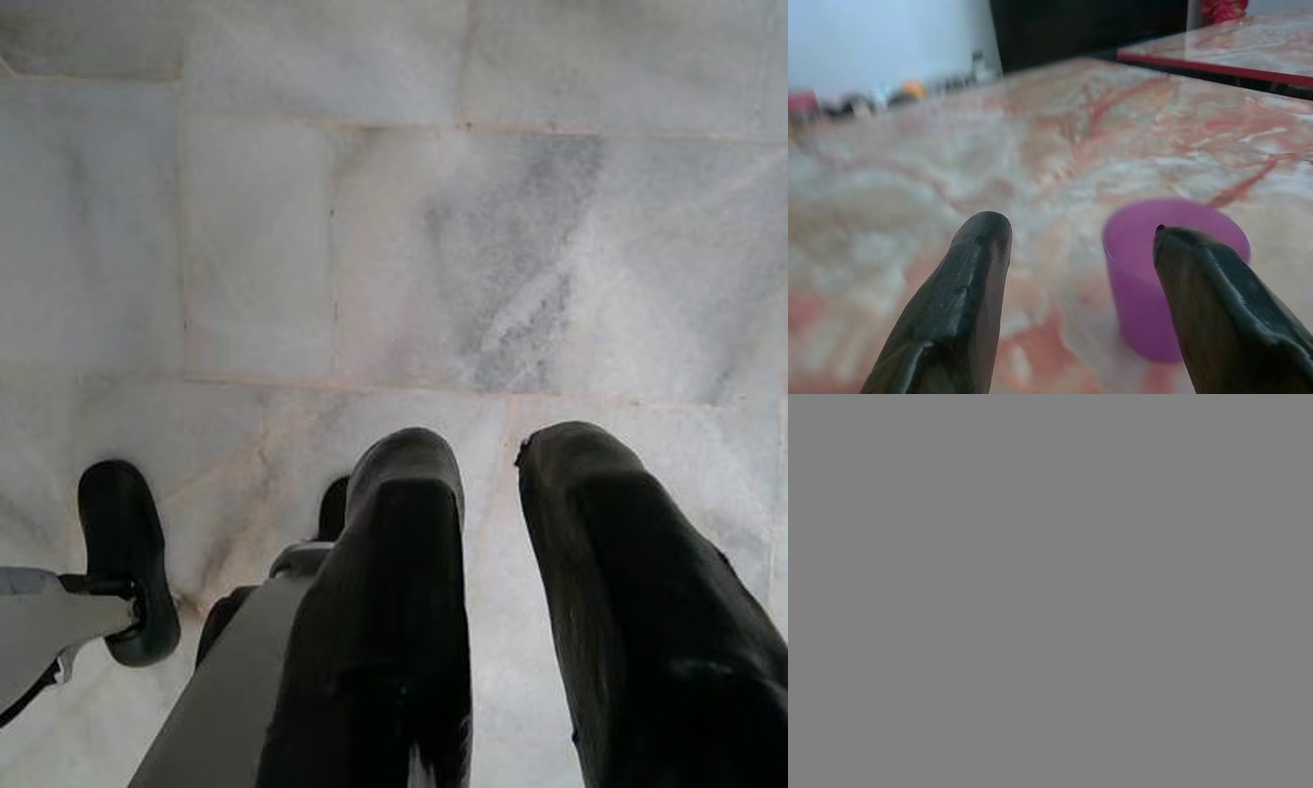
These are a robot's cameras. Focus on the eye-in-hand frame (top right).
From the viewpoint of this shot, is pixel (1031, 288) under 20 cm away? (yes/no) No
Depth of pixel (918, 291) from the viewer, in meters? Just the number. 0.067
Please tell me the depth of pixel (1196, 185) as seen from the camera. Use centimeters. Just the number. 36.4
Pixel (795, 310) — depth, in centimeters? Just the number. 28.7
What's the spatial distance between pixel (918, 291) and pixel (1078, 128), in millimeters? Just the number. 502
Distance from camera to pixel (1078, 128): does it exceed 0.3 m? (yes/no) Yes
